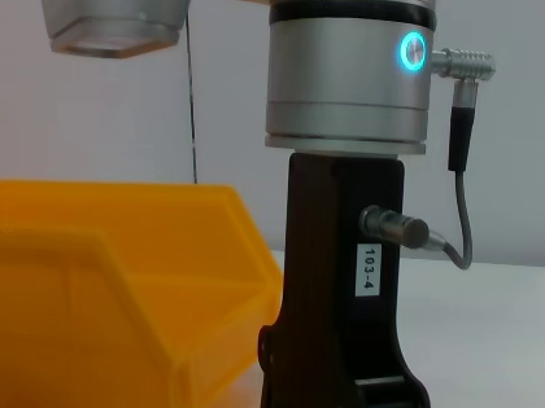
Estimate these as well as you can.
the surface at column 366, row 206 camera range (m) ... 0.253
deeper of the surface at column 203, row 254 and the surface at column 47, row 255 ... surface at column 203, row 254
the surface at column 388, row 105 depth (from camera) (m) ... 0.243
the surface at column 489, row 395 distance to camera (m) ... 0.465
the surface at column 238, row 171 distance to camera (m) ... 0.866
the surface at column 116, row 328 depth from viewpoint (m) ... 0.378
